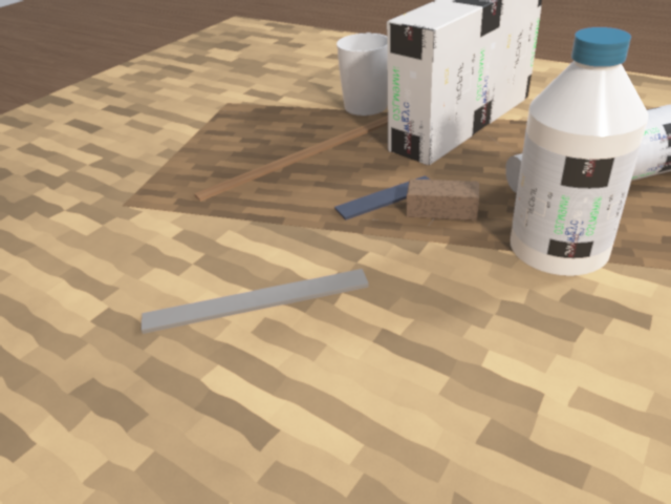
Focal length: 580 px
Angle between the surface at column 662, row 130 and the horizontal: 40 deg
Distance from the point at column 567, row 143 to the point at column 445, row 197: 12.1 cm
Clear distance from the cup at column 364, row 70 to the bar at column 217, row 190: 1.7 cm
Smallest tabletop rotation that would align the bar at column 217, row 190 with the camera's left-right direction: 37 deg
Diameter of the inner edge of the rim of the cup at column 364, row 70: 5.3 cm
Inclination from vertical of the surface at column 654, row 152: 16 deg
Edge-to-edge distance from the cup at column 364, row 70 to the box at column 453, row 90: 5.9 cm
